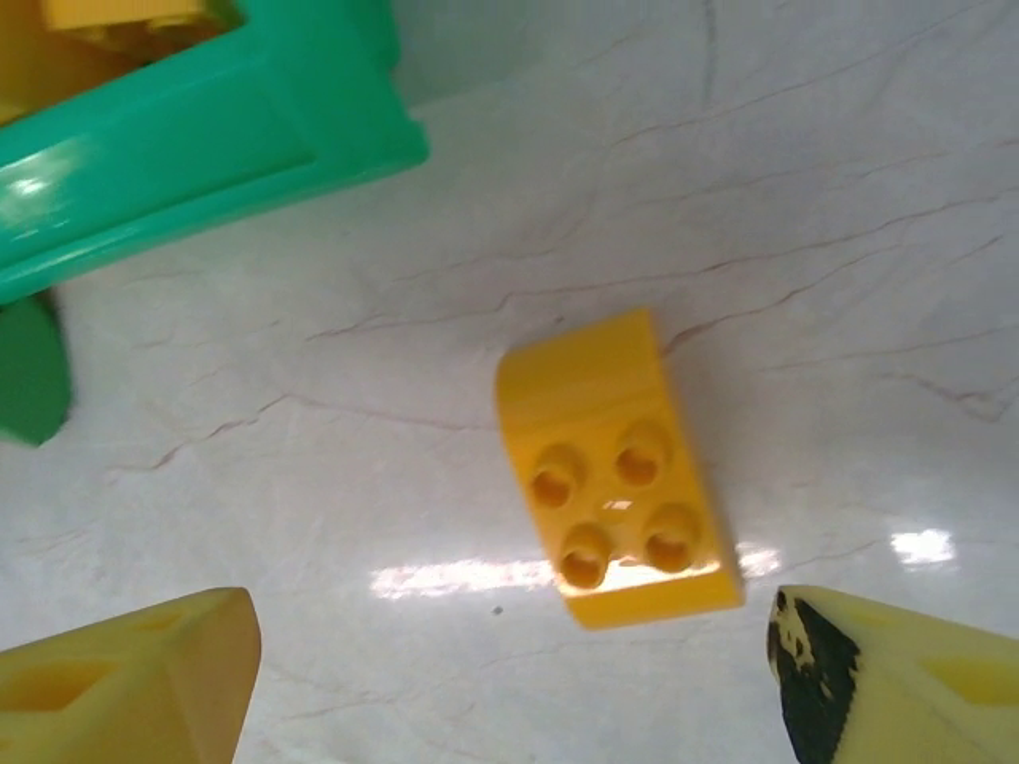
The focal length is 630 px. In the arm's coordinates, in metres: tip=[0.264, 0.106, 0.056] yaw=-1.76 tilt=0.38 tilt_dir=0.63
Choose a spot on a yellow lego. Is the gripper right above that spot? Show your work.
Yellow lego: at (620, 468)
Spot straight below the gripper: (551, 543)
Offset right in the image ≈ 0.012 m
Offset up in the image ≈ 0.017 m
Image right, in the arm's axes = (cos(yaw), sin(yaw)) = (cos(-1.76), sin(-1.76)) = (-0.188, -0.982)
Image up, in the arm's axes = (-sin(yaw), cos(yaw)) = (0.982, -0.188)
Move = offset right · image right + offset up · image up = 0.012 · (-0.188, -0.982) + 0.017 · (0.982, -0.188) = (0.014, -0.015) m
Goal = tip + move = (0.264, 0.106) + (0.014, -0.015) = (0.278, 0.091) m
Distance to move = √(0.014² + (-0.015)²) = 0.021 m
Lined up (within 0.02 m)? 0.021 ≥ 0.02, so no
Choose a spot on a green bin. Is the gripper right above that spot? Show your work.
Green bin: at (209, 129)
Spot straight below the gripper: (551, 543)
Offset right in the image ≈ -0.051 m
Offset up in the image ≈ 0.074 m
Image right, in the arm's axes = (cos(yaw), sin(yaw)) = (cos(-1.76), sin(-1.76)) = (-0.188, -0.982)
Image up, in the arm's axes = (-sin(yaw), cos(yaw)) = (0.982, -0.188)
Move = offset right · image right + offset up · image up = -0.051 · (-0.188, -0.982) + 0.074 · (0.982, -0.188) = (0.082, 0.036) m
Goal = tip + move = (0.264, 0.106) + (0.082, 0.036) = (0.346, 0.142) m
Distance to move = √(0.082² + 0.036²) = 0.090 m
Lined up (within 0.02 m)? 0.090 ≥ 0.02, so no
